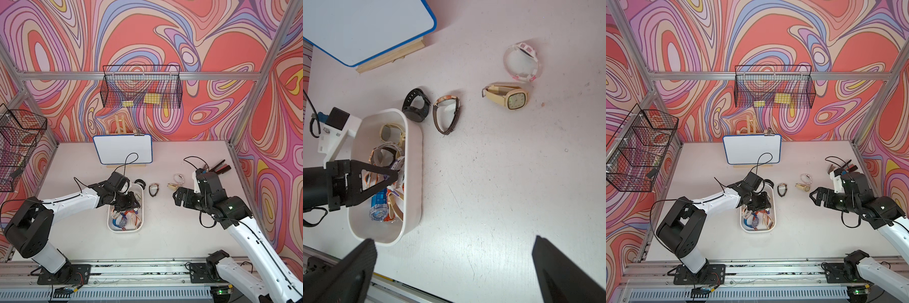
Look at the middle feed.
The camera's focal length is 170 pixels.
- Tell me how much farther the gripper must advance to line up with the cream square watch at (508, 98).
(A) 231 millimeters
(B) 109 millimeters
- A
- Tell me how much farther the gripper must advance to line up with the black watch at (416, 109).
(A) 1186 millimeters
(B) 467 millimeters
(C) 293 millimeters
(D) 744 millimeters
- C
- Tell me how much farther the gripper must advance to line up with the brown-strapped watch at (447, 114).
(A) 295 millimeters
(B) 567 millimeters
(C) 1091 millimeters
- A
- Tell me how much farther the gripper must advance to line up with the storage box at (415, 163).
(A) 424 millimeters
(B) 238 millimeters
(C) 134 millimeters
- B
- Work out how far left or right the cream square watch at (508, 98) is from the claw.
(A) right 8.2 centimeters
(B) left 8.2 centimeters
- A
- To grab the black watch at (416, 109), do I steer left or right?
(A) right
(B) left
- B
